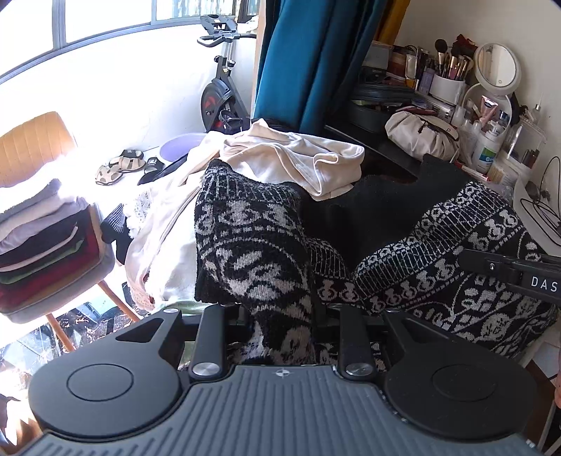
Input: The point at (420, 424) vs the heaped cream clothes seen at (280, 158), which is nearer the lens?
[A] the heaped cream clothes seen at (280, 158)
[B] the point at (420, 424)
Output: [B] the point at (420, 424)
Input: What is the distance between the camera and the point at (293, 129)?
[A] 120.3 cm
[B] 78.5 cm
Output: [B] 78.5 cm
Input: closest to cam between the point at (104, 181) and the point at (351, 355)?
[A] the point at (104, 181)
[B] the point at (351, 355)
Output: [B] the point at (351, 355)
